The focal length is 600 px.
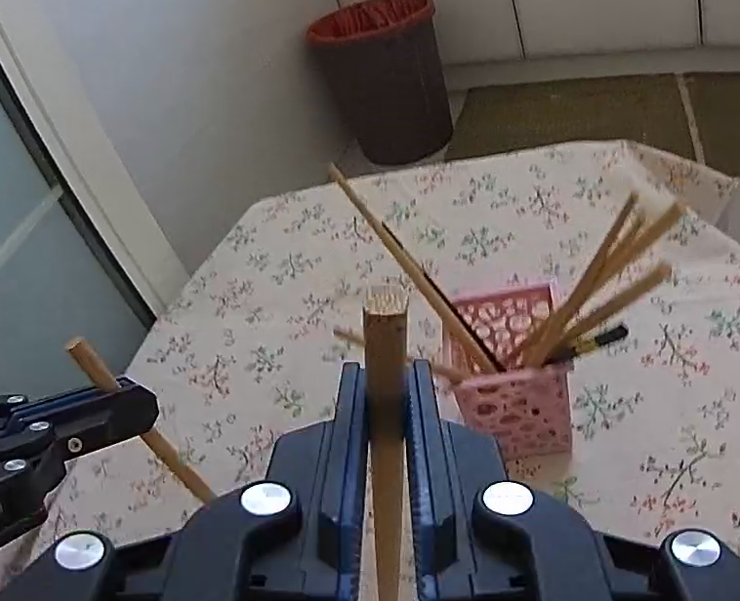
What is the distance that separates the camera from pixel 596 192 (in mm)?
571

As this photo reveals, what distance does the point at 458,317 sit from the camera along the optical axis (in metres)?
0.383

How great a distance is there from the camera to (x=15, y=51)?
0.464 meters

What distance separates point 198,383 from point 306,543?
509mm

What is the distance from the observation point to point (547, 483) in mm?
389

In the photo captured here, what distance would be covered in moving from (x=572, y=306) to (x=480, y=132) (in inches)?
39.70

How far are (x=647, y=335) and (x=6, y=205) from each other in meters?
0.586

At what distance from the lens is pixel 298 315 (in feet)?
1.943

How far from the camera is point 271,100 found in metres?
1.072

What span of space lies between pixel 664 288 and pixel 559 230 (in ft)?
0.407

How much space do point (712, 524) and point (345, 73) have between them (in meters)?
1.007

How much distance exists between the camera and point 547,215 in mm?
575

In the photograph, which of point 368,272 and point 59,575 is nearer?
point 59,575

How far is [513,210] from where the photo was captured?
593 mm

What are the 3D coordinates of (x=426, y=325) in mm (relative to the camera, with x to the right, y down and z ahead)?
(49, 22, 530)

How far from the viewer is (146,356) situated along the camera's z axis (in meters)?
0.615

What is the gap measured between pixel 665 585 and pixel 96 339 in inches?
25.08

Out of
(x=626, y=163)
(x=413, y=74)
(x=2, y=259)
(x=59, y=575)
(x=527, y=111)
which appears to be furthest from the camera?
(x=527, y=111)

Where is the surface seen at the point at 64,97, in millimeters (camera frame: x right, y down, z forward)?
(-313, -199, 530)

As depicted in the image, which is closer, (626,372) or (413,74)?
(626,372)

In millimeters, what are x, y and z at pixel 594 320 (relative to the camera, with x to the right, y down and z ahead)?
(113, 12, 290)

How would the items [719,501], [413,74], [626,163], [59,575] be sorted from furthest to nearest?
1. [413,74]
2. [626,163]
3. [719,501]
4. [59,575]
